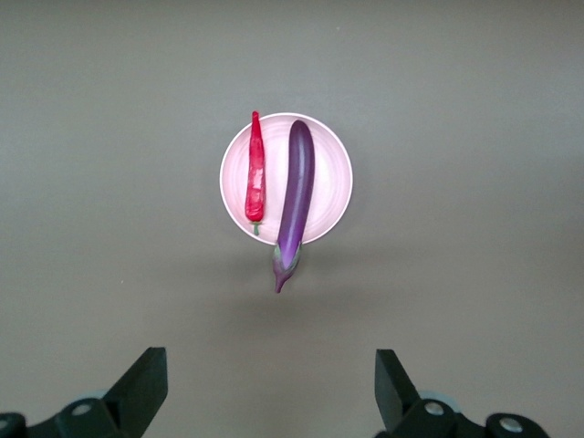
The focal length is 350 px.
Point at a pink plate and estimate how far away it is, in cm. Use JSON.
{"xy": [333, 173], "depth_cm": 54.1}
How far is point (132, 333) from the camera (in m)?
0.582
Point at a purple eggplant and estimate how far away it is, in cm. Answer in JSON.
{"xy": [301, 146], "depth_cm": 48.2}
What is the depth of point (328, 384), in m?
0.591
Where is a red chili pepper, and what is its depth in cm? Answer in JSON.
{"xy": [256, 177], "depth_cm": 52.2}
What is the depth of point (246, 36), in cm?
52.7
